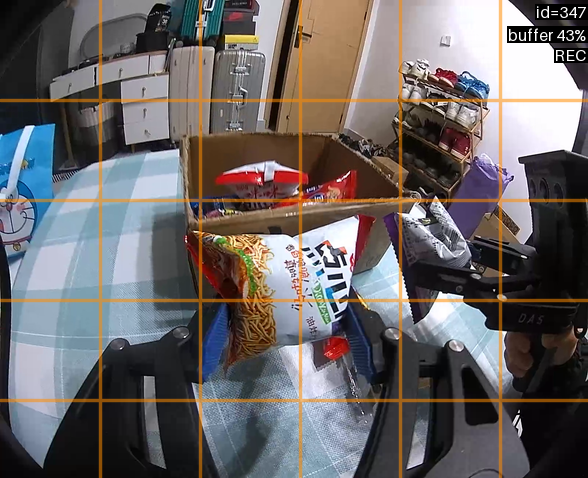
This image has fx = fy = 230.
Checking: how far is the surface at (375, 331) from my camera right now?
0.077 m

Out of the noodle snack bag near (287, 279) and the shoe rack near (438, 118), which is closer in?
the noodle snack bag

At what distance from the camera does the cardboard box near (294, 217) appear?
0.158 m

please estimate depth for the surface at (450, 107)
1.124 m

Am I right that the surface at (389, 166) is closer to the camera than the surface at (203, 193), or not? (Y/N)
N

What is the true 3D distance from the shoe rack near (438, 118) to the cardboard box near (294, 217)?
1.875 m

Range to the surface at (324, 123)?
2.355 m

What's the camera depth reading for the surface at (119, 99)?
1.142 m

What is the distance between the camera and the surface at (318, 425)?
0.141 m

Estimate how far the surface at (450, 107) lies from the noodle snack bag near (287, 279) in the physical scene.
1.793 m

